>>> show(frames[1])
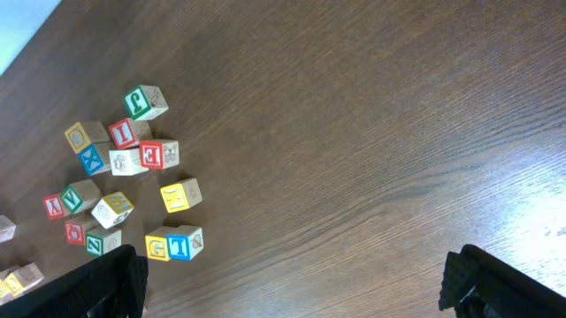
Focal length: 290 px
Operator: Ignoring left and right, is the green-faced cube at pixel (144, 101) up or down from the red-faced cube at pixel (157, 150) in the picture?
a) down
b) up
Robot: b
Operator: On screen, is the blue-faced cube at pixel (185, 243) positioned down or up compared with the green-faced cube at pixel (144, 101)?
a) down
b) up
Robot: a
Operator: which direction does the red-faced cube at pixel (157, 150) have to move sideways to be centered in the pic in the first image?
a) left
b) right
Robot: b
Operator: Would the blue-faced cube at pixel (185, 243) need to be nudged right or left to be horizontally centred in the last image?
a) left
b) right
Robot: b
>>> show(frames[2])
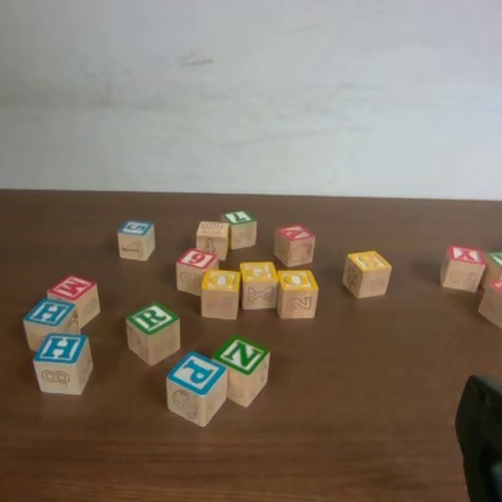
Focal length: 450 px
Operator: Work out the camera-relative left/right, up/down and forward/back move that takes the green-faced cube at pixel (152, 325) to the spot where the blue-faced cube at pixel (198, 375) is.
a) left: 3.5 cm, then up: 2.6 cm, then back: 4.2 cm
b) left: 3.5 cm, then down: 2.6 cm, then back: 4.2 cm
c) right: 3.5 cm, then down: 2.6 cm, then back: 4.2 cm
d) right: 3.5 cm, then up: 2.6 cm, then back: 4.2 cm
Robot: c
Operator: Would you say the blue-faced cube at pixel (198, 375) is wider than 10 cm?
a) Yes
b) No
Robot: b
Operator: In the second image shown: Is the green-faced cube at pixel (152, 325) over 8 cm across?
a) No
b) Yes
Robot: a
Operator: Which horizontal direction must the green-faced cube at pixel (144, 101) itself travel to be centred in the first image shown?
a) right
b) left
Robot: a
